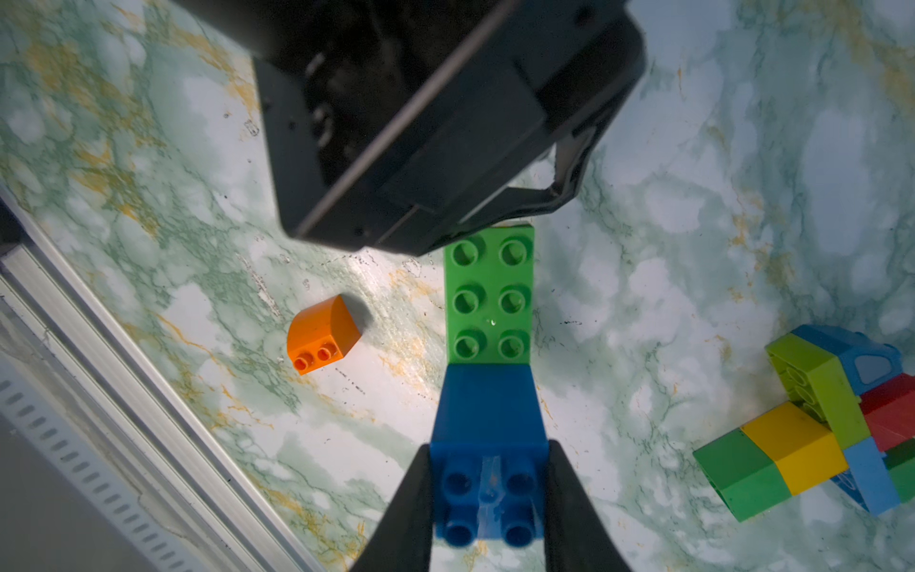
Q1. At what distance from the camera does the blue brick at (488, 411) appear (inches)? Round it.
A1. The range from the camera to the blue brick at (488, 411) is 4 in.

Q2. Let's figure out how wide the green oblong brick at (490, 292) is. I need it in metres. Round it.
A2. From the image, the width of the green oblong brick at (490, 292) is estimated at 0.03 m.

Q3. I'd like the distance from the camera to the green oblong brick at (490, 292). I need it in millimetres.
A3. The z-distance from the camera to the green oblong brick at (490, 292) is 111 mm.

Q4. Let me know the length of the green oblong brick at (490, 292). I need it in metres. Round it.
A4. At its longest, the green oblong brick at (490, 292) measures roughly 0.05 m.

